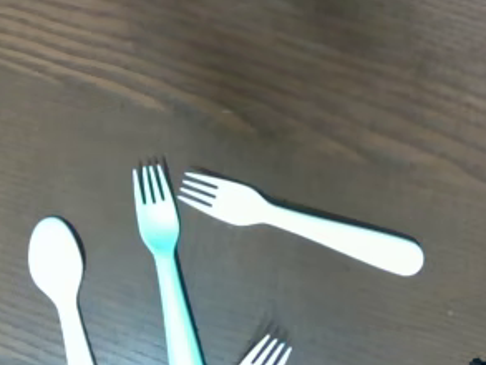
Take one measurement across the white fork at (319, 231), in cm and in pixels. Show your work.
True size ≈ 16.2 cm
Edge pixels: (182, 186), (422, 265)
Apparent size = √((422 − 182)² + (265 − 186)²) = 253 px
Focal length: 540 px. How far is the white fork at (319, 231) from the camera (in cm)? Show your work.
Distance from the camera = focal length × true size ÷ apparent size = 540 × 16.2 ÷ 253 = 34.6 cm
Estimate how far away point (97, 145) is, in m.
0.36
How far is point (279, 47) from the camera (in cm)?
36.4
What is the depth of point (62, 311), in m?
0.34
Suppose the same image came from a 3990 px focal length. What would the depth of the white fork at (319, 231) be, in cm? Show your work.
Distance from the camera = focal length × true size ÷ apparent size = 3990 × 16.2 ÷ 253 = 255.5 cm
